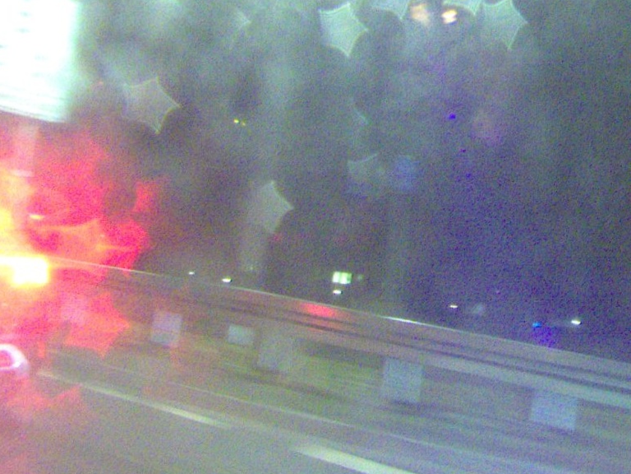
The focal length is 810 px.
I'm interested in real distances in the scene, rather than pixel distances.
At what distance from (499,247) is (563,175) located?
13817mm

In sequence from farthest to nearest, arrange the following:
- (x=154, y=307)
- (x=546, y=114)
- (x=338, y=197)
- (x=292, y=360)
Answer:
(x=546, y=114)
(x=338, y=197)
(x=292, y=360)
(x=154, y=307)

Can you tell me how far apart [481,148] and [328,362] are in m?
44.0

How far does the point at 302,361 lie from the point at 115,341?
5.99 feet

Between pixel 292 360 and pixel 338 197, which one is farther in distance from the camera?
pixel 338 197

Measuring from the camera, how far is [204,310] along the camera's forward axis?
7528 mm

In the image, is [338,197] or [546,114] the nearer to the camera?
[338,197]

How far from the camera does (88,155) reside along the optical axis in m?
11.7

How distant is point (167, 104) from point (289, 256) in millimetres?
46999

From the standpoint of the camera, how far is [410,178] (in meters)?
13.2

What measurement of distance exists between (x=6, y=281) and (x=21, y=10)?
7010 mm

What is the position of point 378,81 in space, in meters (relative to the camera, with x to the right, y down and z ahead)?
(5.83, -13.50, 74.05)

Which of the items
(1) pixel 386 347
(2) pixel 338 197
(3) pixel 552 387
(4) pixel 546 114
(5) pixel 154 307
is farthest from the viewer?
(4) pixel 546 114

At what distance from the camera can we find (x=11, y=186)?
17.5ft

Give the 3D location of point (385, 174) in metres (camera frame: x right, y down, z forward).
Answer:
(1.17, -0.98, 13.26)

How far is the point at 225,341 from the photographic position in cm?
978

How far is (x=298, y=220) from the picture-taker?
56.5 m

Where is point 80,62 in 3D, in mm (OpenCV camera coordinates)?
(-2999, -2205, 11606)

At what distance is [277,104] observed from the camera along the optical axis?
9367 mm

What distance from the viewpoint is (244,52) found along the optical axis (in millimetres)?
65123

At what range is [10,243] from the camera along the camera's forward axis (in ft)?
16.6

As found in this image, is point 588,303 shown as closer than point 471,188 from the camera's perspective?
Yes

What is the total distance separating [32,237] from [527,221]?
44.9m
